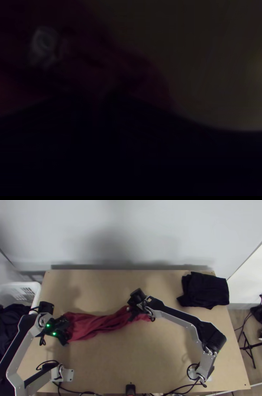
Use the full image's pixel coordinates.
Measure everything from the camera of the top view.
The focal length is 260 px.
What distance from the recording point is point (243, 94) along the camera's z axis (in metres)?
0.193

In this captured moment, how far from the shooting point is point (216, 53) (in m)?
0.189

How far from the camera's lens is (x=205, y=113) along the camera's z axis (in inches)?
7.18

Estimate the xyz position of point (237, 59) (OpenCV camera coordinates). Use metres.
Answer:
(0.084, -0.026, 0.194)

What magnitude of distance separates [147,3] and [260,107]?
123 millimetres

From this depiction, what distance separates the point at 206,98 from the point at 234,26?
0.065m

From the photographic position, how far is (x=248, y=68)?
0.643 ft

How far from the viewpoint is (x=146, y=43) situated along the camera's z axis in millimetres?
174

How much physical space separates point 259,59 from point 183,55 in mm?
74

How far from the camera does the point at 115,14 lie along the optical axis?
16.9 cm

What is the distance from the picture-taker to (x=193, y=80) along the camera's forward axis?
0.181 m

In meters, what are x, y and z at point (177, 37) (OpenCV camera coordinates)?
(0.033, -0.042, 0.181)

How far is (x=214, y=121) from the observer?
184mm

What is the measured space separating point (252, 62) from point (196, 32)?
0.057 meters

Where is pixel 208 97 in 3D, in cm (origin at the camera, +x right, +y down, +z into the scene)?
(5.6, 0.1, 18.4)

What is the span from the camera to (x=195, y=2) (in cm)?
18.8

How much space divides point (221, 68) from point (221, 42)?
0.021m
